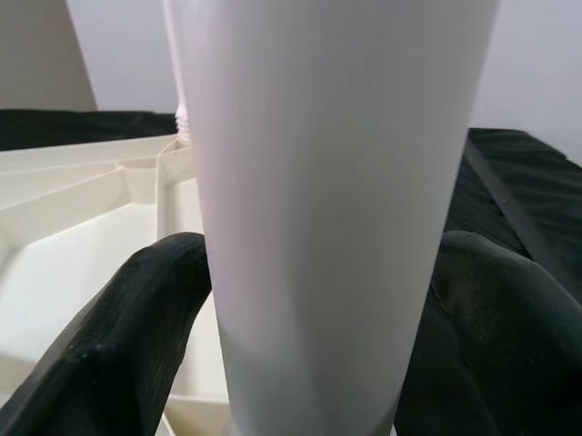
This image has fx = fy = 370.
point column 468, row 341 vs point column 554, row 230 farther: point column 554, row 230
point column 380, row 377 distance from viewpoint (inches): 3
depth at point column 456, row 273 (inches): 3
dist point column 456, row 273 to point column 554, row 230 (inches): 14
